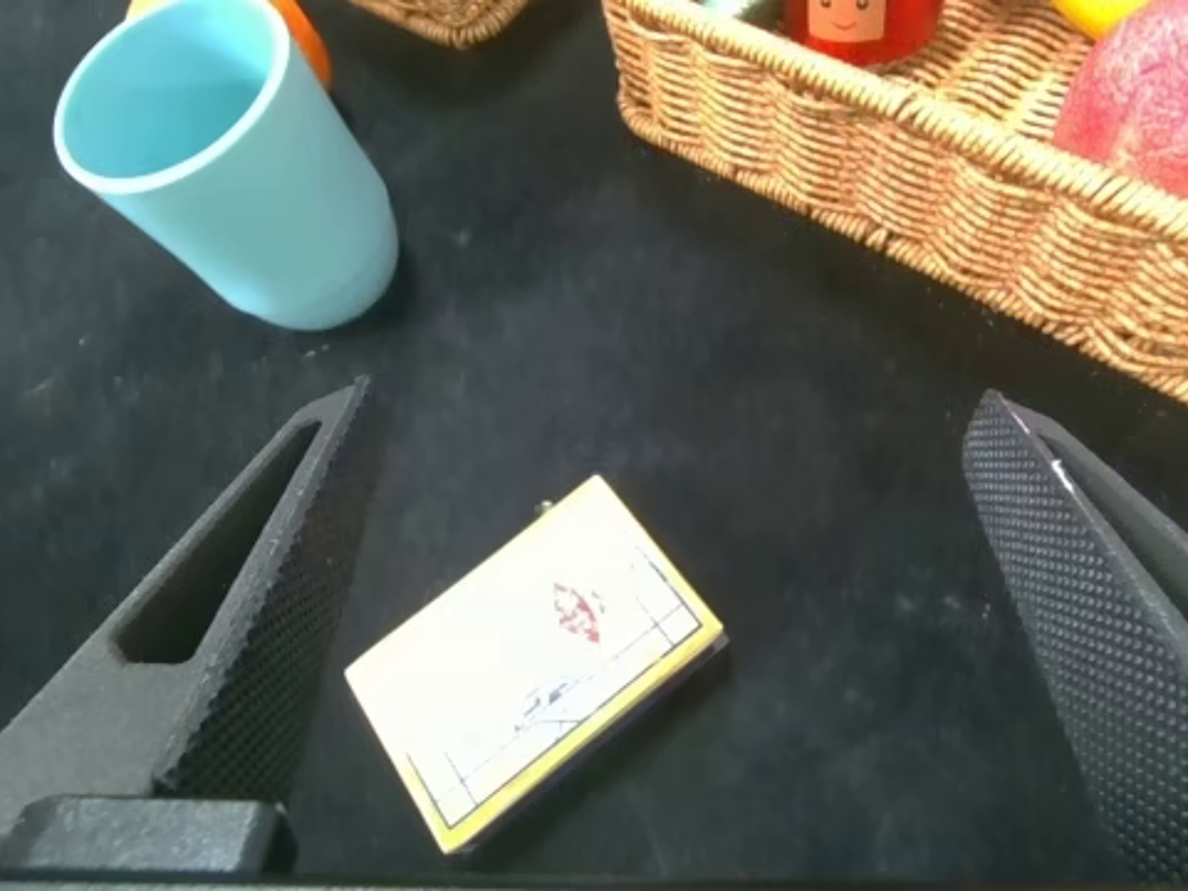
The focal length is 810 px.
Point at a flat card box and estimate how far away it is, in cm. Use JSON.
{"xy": [538, 657], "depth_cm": 23.0}
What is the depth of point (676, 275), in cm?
29.1
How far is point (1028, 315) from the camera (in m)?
0.252
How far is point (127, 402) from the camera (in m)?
0.323
